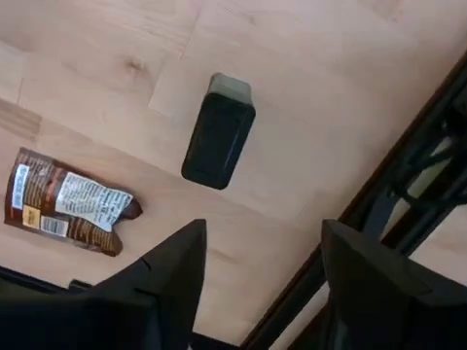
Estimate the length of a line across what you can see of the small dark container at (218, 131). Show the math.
Real span ≈ 3.1 cm
Edges: (196, 124), (245, 140)
Span in pixels = sqrt((245 - 196)^2 + (140 - 124)^2) = 52 px
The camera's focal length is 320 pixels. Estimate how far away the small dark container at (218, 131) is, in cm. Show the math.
Distance from the camera = focal length * real span / span in pixels = 320 * 3.1 / 52 = 19.1 cm
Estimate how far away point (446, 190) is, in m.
0.272
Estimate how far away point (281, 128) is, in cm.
26.7
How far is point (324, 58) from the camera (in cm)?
24.2
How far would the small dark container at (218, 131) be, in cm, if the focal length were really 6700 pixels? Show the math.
Distance from the camera = focal length * real span / span in pixels = 6700 * 3.1 / 52 = 399.4 cm
